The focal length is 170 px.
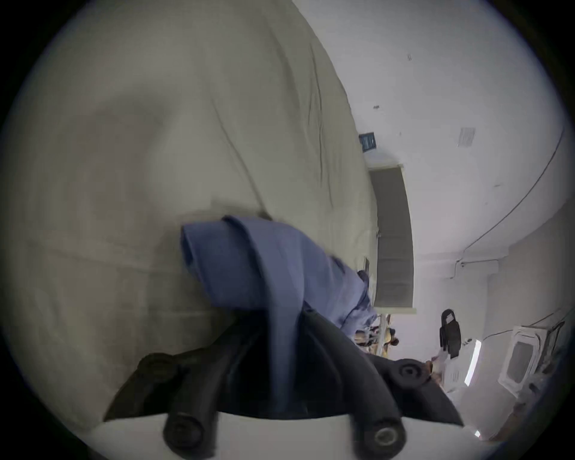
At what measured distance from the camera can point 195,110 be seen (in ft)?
0.214

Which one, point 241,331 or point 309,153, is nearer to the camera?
point 241,331

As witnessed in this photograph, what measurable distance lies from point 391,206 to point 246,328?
4.392ft

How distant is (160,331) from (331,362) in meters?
0.076

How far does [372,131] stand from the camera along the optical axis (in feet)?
3.411

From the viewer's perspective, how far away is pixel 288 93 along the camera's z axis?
146mm

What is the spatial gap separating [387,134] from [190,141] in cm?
144.6

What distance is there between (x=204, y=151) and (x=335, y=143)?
1.010 feet

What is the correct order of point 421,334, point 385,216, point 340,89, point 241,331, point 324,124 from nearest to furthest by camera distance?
point 241,331 → point 324,124 → point 340,89 → point 385,216 → point 421,334

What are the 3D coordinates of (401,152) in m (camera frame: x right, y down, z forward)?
(0.984, -0.678, 1.153)

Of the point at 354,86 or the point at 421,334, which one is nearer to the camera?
the point at 354,86

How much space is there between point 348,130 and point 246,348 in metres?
0.694

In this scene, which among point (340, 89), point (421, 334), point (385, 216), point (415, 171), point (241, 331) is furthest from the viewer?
point (421, 334)

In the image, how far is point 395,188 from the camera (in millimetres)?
1149

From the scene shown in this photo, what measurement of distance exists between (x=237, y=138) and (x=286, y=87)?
0.112 m

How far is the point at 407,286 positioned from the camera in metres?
0.896

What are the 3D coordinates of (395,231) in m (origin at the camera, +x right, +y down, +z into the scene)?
(0.761, 0.009, 1.053)

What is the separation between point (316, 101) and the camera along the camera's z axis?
22.5cm

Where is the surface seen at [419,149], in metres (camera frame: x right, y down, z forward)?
(1.124, -0.694, 1.056)

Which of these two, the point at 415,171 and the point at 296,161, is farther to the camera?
the point at 415,171

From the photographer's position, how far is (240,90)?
9.0 centimetres

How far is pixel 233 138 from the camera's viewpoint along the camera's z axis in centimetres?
9.1

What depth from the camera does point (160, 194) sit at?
58 millimetres
